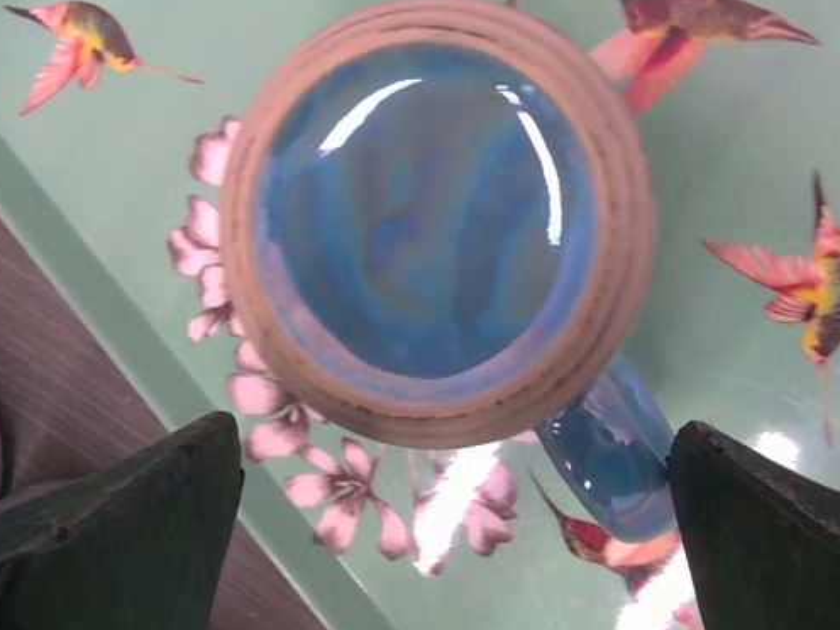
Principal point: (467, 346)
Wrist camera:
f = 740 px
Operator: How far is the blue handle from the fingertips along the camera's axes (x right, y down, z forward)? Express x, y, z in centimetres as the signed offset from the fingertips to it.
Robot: 3.2, 0.1, 0.2
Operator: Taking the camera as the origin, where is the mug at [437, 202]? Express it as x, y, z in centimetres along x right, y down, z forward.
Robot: -0.5, -2.5, 12.6
